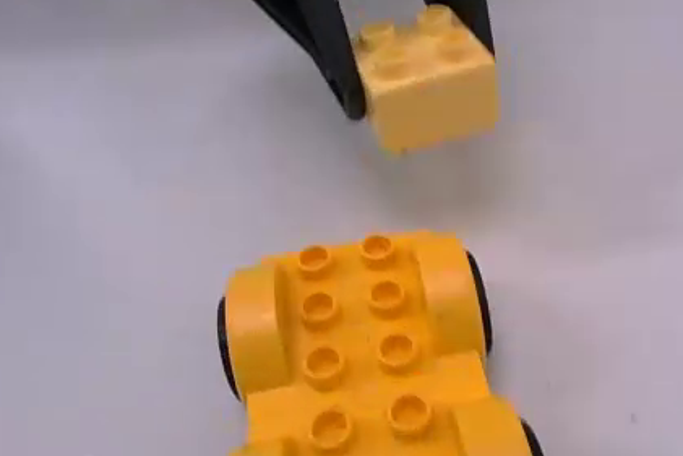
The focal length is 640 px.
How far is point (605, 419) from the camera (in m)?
0.151
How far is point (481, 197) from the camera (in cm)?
20.9
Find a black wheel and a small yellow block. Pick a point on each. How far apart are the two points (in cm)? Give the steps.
Black wheel: at (531, 437), depth ≈ 12.7 cm
Small yellow block: at (429, 73), depth ≈ 15.5 cm
Difference across the image ≈ 8.3 cm
Depth difference = 15.5 − 12.7 = 2.8 cm
Straight-line distance = √(difference across the image² + depth difference²) = √(8.3² + 2.8²) = 8.8 cm
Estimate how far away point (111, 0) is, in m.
0.341
